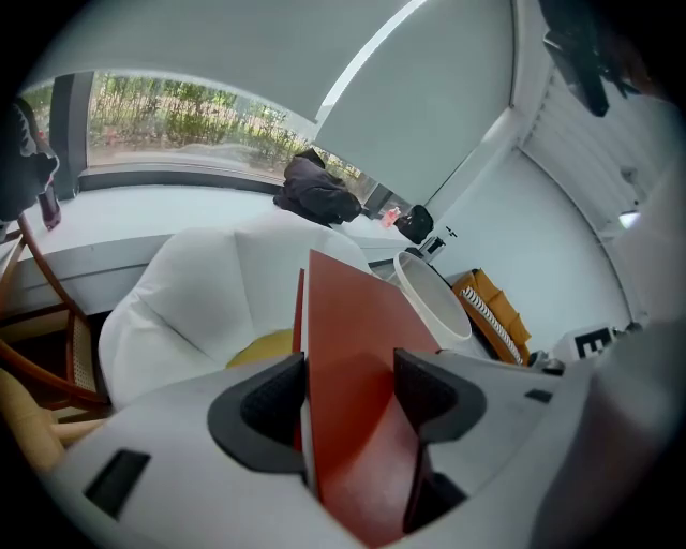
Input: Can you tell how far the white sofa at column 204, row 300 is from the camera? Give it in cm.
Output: about 27.9 cm
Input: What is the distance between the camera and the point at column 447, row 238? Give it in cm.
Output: about 241.0 cm
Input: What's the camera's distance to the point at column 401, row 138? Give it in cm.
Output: about 71.9 cm
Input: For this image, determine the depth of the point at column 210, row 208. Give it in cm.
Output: about 41.4 cm
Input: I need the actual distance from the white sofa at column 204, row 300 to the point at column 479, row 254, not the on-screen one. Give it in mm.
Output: about 3139 mm
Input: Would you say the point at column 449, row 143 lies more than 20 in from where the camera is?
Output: yep
